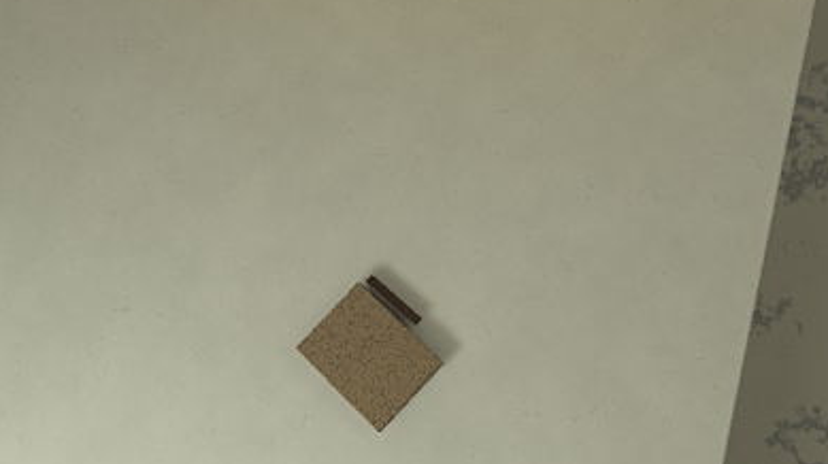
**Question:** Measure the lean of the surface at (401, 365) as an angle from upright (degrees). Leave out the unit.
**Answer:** 90

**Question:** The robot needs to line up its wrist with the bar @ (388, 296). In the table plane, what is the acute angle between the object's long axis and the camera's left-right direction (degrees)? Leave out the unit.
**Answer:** 42

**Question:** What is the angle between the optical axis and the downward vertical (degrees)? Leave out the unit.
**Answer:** 18

